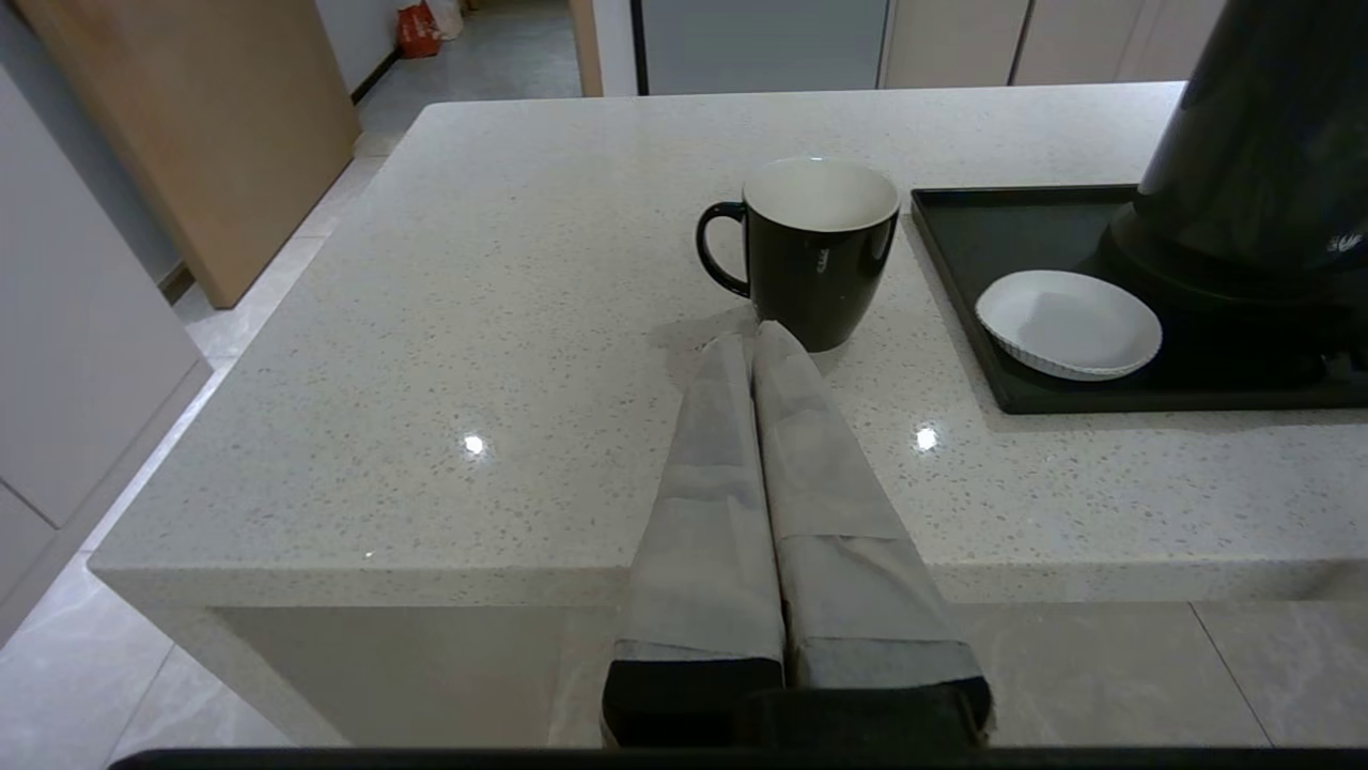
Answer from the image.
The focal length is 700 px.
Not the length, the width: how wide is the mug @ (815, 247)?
Close to 9.7 centimeters.
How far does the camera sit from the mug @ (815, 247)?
Around 38.5 centimeters.
